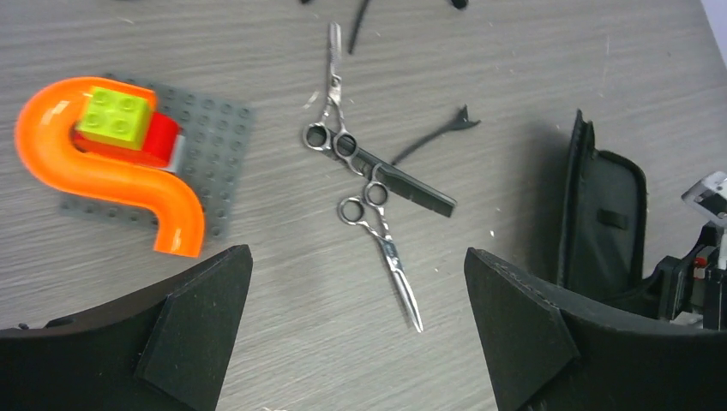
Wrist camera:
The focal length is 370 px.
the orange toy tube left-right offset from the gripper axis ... Left: 20 centimetres
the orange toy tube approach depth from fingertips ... 12 centimetres
